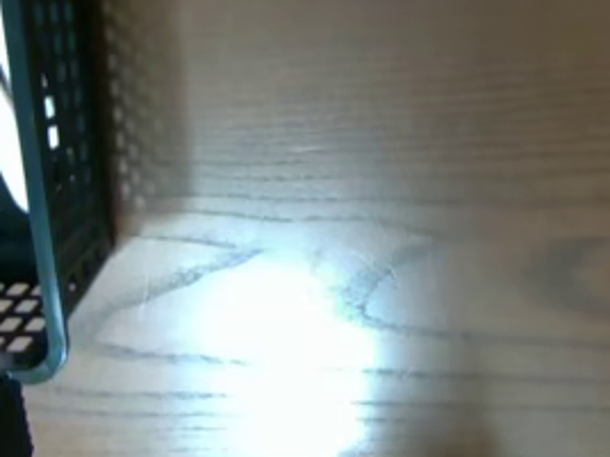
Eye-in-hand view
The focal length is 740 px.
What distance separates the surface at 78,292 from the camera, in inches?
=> ~12.5in
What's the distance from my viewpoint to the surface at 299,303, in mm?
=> ~368mm
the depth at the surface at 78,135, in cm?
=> ~31.9cm
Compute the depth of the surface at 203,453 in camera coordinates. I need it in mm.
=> ~403mm
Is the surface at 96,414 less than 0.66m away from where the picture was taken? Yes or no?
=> Yes
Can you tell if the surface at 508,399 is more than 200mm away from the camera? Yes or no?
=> Yes
